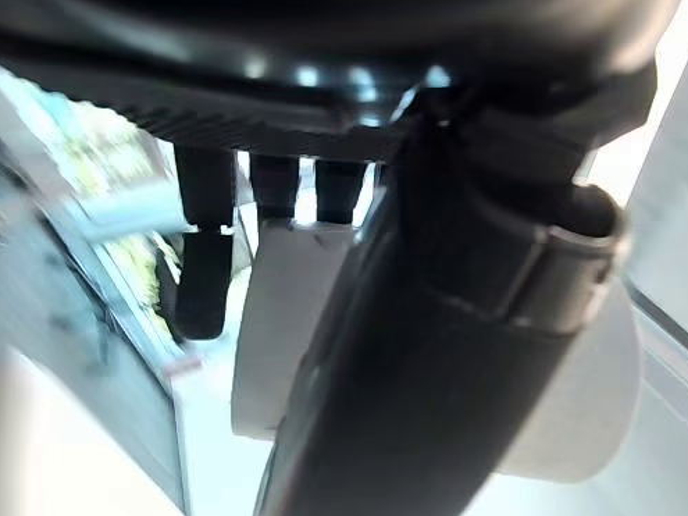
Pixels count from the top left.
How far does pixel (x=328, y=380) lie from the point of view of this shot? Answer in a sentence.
The distance between the camera and pixel (x=328, y=380) comes out to 6.2 centimeters.

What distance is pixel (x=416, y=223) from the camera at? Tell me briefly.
Pixel (x=416, y=223) sits 5.5 centimeters from the camera.

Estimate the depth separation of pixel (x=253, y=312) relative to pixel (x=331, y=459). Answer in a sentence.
With pixel (x=331, y=459) set to zero depth, pixel (x=253, y=312) sits at 5.3 centimeters.

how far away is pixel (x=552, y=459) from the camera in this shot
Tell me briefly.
The z-distance from the camera to pixel (x=552, y=459) is 10.9 centimeters.

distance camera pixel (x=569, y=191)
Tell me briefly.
From the lens, pixel (x=569, y=191) is about 5.4 centimeters away.

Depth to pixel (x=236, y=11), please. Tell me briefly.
Pixel (x=236, y=11) sits 4.5 centimeters from the camera.

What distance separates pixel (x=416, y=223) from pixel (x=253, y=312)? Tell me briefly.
Pixel (x=416, y=223) and pixel (x=253, y=312) sit about 7.5 centimeters from each other.

